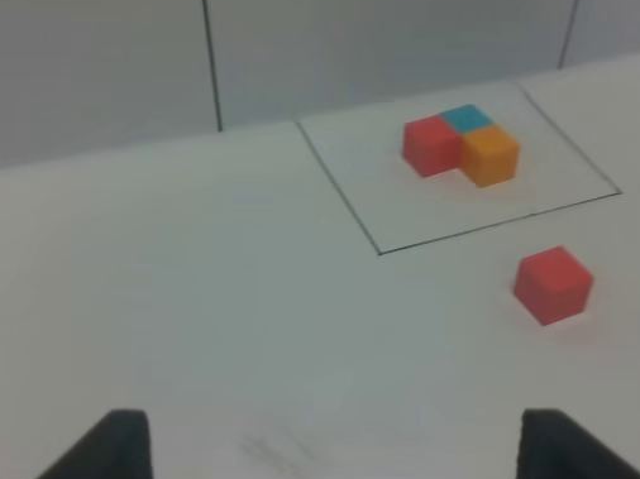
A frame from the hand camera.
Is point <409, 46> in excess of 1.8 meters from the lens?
no
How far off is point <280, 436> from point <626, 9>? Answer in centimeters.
around 60.8 centimeters
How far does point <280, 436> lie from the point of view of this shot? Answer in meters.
around 0.513 meters
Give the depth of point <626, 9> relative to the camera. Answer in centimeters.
around 83.1 centimeters
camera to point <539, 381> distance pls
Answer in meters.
around 0.545 meters
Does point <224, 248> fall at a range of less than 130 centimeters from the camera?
yes
